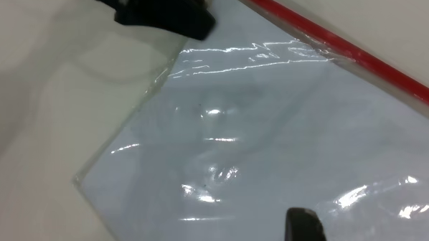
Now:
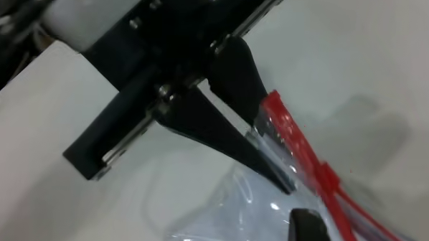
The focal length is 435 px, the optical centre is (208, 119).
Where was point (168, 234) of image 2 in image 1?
[105, 143]
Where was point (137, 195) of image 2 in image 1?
[64, 121]
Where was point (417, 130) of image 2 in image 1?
[297, 3]
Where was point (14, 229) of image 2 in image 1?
out of view
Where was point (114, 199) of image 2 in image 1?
[41, 132]
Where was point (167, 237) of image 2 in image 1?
[105, 145]
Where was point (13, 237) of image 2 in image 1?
out of view
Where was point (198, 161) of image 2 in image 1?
[118, 76]
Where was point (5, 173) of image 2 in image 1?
out of view
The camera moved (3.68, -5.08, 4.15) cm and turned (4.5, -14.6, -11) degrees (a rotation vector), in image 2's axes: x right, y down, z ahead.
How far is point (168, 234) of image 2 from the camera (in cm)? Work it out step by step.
In image 1: (105, 143)
Lens distortion: small
Without the rotation = (105, 143) rotated by (-4.5, 14.6, 11) degrees = (211, 167)
Disparity in y = 167 − 234 = -67 px
Pixels from centre = 167 − 119 = 48 px
Depth = (focal length × move down − pixels from centre × move ahead) / disparity = (435 × (-5.08) − 48 × 4.15) / (-67) = (-2209.8 − 199.2) / (-67) = -2409 / (-67) = 36.0 cm
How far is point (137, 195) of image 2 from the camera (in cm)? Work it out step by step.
In image 1: (64, 121)
Lens distortion: small
Without the rotation = (64, 121) rotated by (-4.5, 14.6, 11) degrees = (178, 138)
Disparity in y = 138 − 195 = -57 px
Pixels from centre = 138 − 119 = 19 px
Depth = (focal length × move down − pixels from centre × move ahead) / disparity = (435 × (-5.08) − 19 × 4.15) / (-57) = (-2209.8 − 78.85) / (-57) = -2288.65 / (-57) = 40.2 cm
